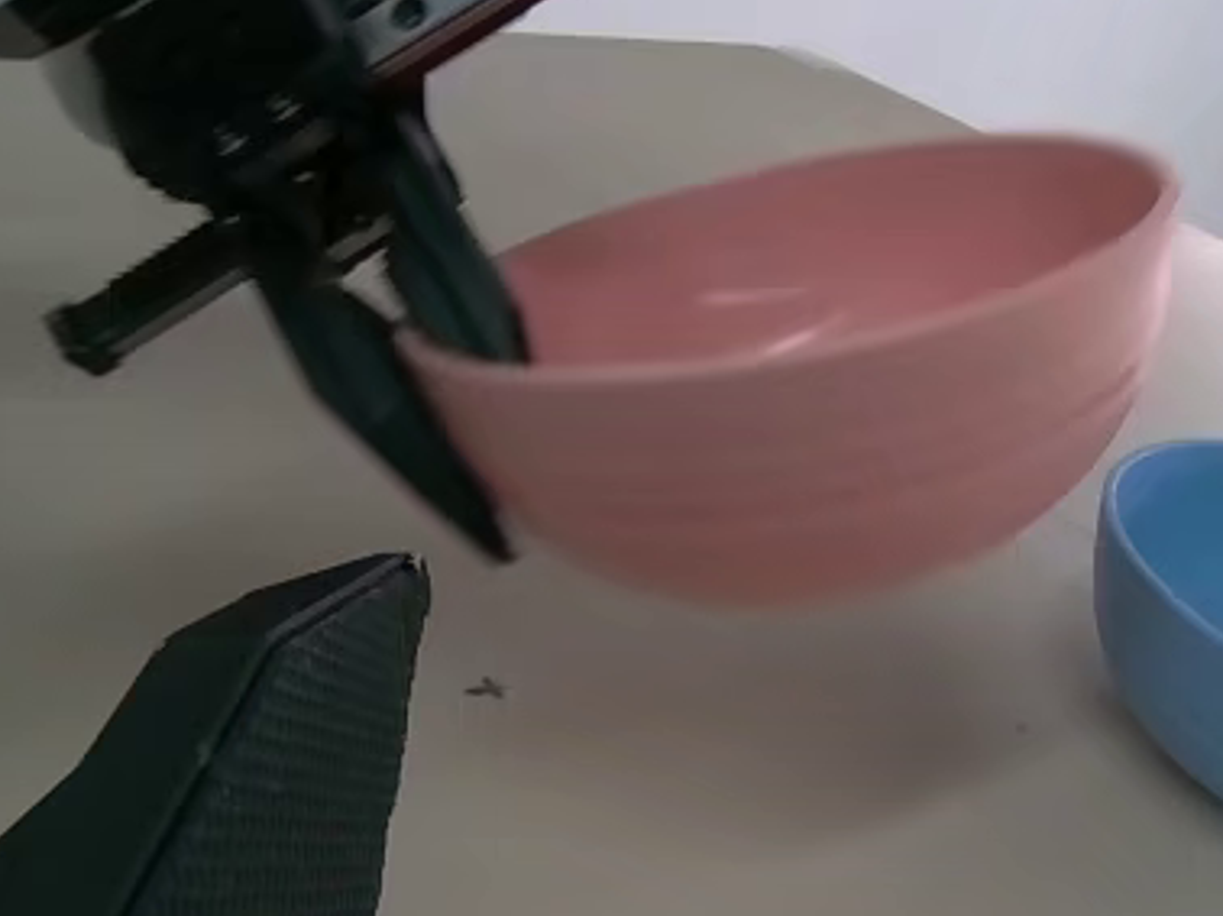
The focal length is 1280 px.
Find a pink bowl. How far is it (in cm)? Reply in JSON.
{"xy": [816, 377], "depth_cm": 16.9}
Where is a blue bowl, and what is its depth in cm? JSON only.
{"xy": [1205, 522], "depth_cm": 33.2}
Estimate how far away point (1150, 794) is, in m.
0.281
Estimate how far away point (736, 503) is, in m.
0.181
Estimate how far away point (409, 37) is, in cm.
21.4
